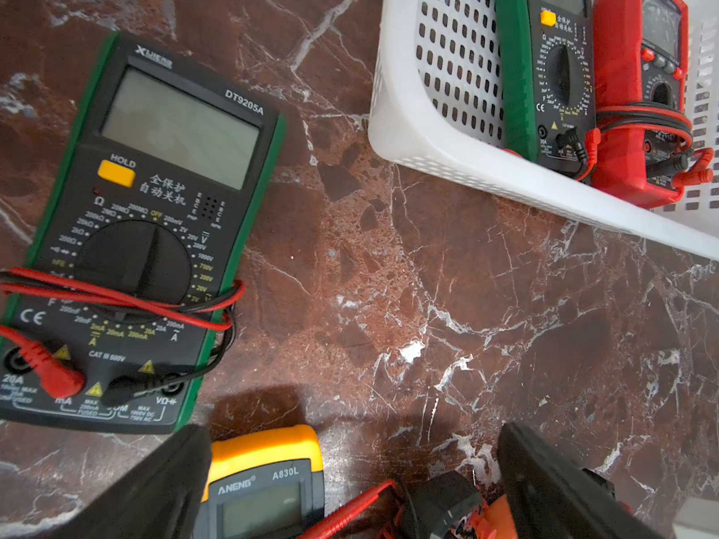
To centre the green multimeter seen at <545, 28> in the frame, would a left or right pan of the camera help?
=> Right.
The green multimeter seen at <545, 28> sits toward which compass direction, west or east, if this photo was taken with the camera level and looking south?
=> West.
Someone sees this photo directly on a screen. Which half, left or right, should they look at to find the red multimeter seen at <641, 28>?
=> Right.
